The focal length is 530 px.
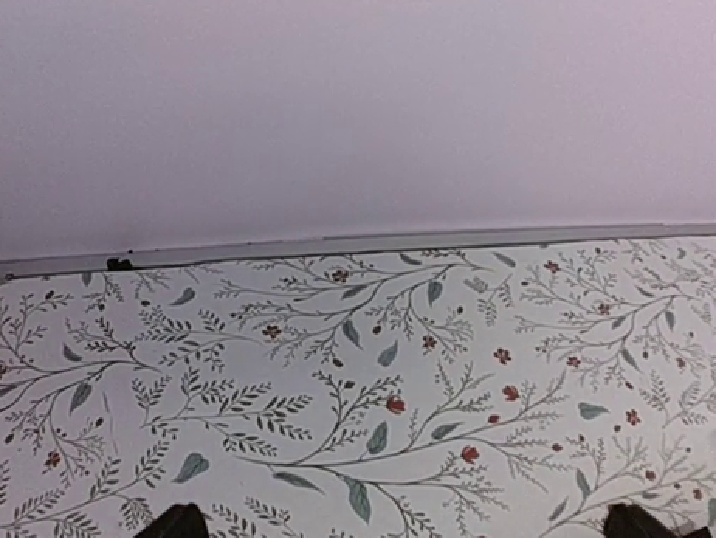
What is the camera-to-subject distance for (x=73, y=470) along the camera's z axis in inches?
13.98

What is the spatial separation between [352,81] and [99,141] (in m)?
0.232

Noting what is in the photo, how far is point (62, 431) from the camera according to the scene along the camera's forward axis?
0.375 m

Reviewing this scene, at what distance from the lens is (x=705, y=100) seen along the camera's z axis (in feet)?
1.682

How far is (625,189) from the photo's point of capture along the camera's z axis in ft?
1.992

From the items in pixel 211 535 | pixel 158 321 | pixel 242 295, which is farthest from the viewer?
pixel 242 295

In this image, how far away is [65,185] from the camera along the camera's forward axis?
0.452 meters

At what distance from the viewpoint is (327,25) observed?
15.55 inches

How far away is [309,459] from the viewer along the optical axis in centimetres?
39.0

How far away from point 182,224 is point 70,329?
15.5cm

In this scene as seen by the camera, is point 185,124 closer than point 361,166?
Yes

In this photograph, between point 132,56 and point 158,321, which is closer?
point 132,56

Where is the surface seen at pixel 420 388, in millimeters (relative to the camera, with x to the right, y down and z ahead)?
(53, 102, 443)

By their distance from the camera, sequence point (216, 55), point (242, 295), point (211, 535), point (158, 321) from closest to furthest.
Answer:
point (211, 535), point (216, 55), point (158, 321), point (242, 295)

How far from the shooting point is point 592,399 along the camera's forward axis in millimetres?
451

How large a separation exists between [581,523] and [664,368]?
0.681ft

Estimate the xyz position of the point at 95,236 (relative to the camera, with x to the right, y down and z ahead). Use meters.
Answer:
(-0.274, -0.034, 0.506)

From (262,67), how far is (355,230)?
22.0cm

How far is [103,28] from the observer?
35.4 centimetres

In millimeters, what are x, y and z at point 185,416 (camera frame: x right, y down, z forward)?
(-141, 118, 401)

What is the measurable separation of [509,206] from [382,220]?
152 mm

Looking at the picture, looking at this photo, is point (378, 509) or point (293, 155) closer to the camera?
point (378, 509)

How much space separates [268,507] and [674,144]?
1.970 ft
